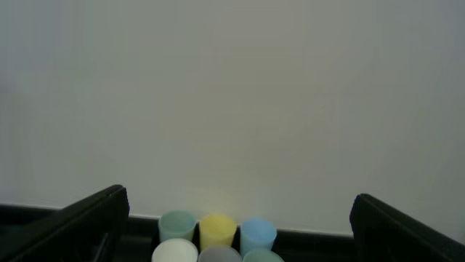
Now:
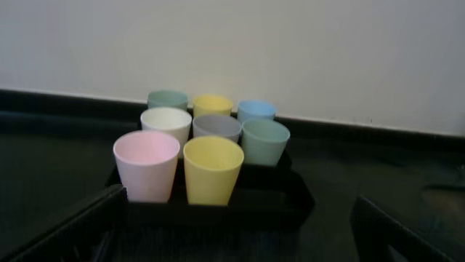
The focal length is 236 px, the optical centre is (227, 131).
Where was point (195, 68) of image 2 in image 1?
[202, 191]
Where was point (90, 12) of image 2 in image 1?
[115, 149]
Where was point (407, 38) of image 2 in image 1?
[396, 163]
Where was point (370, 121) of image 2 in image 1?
hidden
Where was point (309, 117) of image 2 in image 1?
[310, 230]
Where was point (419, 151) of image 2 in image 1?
out of view
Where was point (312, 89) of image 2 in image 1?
[310, 207]
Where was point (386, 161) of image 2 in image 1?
out of view
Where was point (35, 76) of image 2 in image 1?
[62, 196]
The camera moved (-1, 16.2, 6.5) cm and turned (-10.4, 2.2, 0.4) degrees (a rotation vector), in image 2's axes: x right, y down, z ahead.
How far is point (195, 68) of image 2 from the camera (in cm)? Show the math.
Match in image 1: (202, 191)
Lens distortion: small
With the camera's turn undone = (202, 191) rotated by (10.4, -2.2, -0.4) degrees = (194, 147)
Shift in y = 147 - 68 = 79 px
Pixels from centre = 147 - 131 = 16 px
Depth = (focal length × move down - pixels from centre × move ahead) / shift = (236 × 16.2 - 16 × 6.5) / 79 = (3823.2 - 104) / 79 = 3719.2 / 79 = 47.1 cm
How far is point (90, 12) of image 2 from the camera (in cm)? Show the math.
Match in image 1: (115, 149)
Lens distortion: small
With the camera's turn undone = (115, 149) rotated by (10.4, -2.2, -0.4) degrees = (103, 107)
Shift in y = 107 - 12 = 95 px
Pixels from centre = 107 - 131 = -24 px
Depth = (focal length × move down - pixels from centre × move ahead) / shift = (236 × 16.2 - (-24) × 6.5) / 95 = (3823.2 - (-156)) / 95 = 3979.2 / 95 = 41.9 cm
